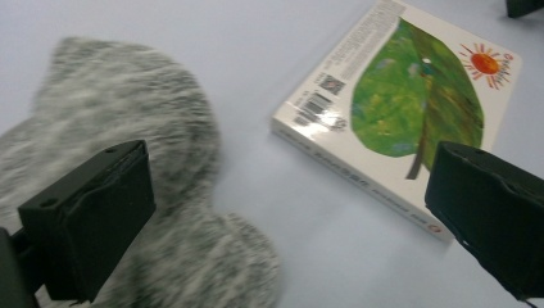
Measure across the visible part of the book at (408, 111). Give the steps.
Real size ≈ 12.5 cm
Endpoints: (317, 66), (485, 149)
Size in the image = √((485 − 317)² + (149 − 66)²) = 187 px
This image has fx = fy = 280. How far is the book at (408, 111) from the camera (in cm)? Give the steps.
Depth = focal length × real size / size in the image = 280 × 12.5 / 187 = 18.7 cm
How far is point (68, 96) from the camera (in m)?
0.12
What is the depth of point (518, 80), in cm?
22.8
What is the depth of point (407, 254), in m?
0.16
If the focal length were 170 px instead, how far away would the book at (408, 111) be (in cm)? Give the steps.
Depth = focal length × real size / size in the image = 170 × 12.5 / 187 = 11.4 cm
